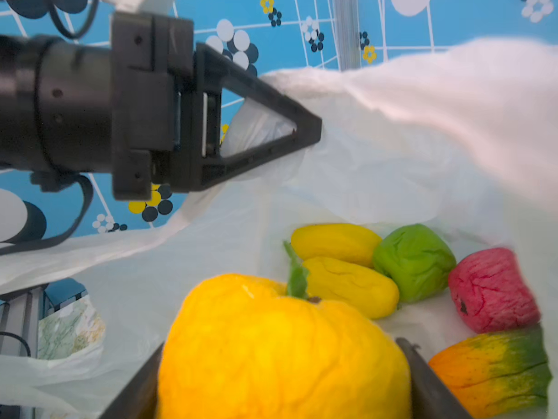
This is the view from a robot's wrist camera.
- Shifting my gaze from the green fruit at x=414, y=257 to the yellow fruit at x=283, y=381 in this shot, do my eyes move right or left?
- left
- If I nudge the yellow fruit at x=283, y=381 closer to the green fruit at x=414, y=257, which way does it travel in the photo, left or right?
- right
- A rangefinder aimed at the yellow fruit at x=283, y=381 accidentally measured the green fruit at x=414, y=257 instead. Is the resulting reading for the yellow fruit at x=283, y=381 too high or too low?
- too high
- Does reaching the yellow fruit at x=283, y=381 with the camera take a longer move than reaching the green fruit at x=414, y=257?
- no
